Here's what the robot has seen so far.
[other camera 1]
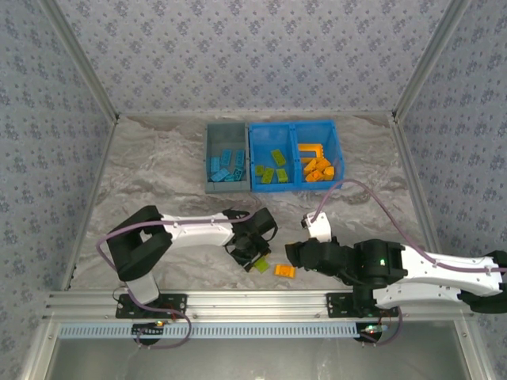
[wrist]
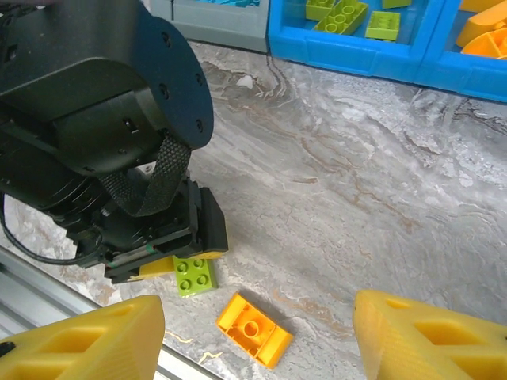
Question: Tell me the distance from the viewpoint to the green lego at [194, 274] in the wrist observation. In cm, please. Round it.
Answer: 28 cm

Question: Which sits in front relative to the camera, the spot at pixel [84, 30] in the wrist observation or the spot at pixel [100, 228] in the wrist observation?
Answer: the spot at pixel [84, 30] in the wrist observation

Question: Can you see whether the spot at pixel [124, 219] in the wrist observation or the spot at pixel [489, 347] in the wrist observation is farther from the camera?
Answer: the spot at pixel [124, 219] in the wrist observation

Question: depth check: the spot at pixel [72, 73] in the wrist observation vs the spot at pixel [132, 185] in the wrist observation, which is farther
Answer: the spot at pixel [132, 185] in the wrist observation

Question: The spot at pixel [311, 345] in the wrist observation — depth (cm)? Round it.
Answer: 26 cm

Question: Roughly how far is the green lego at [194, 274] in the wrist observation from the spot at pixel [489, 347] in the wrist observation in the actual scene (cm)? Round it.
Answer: 25 cm

